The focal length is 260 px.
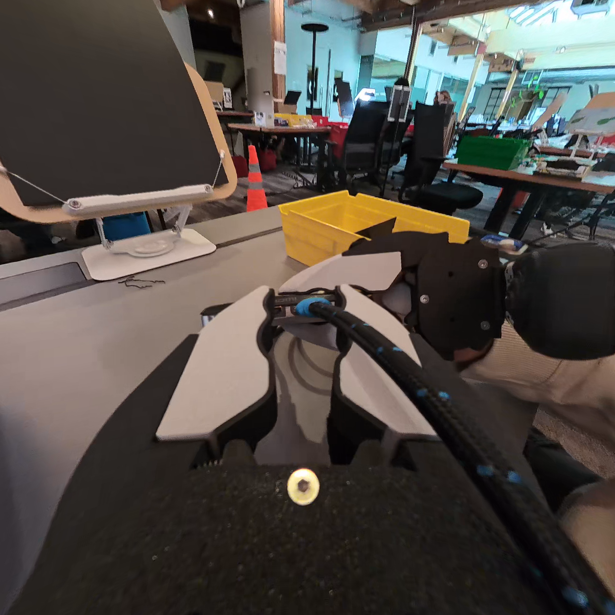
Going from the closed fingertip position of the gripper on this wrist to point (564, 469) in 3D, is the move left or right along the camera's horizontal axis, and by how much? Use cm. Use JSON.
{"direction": "right", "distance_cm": 30.3}

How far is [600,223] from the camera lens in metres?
2.99

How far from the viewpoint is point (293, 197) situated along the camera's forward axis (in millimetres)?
3425

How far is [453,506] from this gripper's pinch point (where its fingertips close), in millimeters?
110

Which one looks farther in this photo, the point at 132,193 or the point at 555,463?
the point at 132,193

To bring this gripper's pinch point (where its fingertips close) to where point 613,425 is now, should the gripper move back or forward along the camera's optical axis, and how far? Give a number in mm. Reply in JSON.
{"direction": "forward", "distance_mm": 80}

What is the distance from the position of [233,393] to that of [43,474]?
0.27 m

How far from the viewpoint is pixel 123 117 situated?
1.294 ft

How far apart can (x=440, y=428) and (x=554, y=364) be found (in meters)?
0.24

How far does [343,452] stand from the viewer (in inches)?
9.20

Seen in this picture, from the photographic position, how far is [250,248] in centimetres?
57.6

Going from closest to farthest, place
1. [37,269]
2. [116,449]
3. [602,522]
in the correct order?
[116,449], [602,522], [37,269]

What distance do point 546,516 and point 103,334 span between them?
0.43 m

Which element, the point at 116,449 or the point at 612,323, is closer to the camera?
the point at 116,449

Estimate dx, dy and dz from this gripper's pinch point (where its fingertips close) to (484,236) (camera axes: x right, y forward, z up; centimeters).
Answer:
(103.5, 136.1, 40.2)

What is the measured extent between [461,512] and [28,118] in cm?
55.7

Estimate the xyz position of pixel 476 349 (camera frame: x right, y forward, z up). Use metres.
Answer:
(0.113, 0.172, -0.028)

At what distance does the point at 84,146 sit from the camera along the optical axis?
1.194 ft

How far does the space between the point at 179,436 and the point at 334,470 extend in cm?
3.7

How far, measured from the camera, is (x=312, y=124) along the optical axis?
9.311ft

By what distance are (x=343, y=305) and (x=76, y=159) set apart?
1.519 feet

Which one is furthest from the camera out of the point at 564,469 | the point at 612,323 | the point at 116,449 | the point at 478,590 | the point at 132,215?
the point at 132,215

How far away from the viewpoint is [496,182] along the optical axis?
141.3 cm

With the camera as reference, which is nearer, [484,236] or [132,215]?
[484,236]

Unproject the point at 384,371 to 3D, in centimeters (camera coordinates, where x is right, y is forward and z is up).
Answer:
(2.4, 7.9, -2.0)

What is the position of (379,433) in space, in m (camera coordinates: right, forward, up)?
(0.018, 0.064, -0.031)

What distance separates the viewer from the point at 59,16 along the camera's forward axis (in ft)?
1.21
